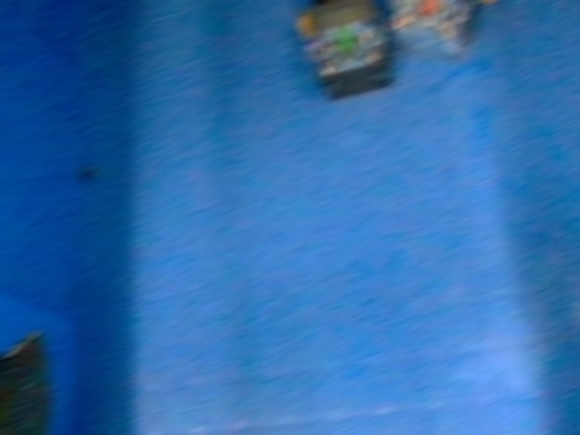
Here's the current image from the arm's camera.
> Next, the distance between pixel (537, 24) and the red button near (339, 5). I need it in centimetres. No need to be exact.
10
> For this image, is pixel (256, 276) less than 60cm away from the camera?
yes
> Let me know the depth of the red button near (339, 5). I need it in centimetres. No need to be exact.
39
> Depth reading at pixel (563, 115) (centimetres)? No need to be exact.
38
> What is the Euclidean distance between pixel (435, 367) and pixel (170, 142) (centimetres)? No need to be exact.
19
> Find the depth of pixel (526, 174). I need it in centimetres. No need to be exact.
38
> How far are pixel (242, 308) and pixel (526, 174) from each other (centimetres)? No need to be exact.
15
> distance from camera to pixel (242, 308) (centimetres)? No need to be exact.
39
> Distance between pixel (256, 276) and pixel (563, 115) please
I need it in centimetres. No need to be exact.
17
